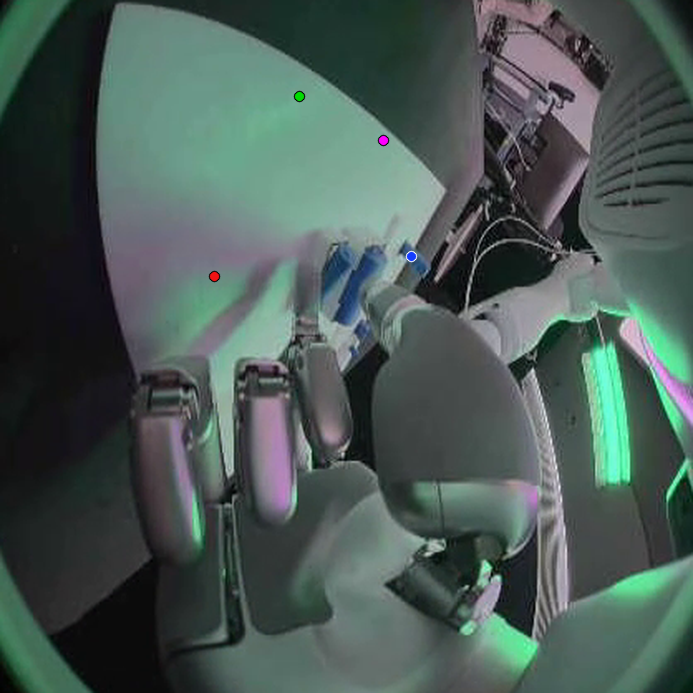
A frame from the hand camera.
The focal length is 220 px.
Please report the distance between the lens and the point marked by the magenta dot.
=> 0.123 metres
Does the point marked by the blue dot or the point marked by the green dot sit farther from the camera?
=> the point marked by the blue dot
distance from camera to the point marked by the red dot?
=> 0.091 metres
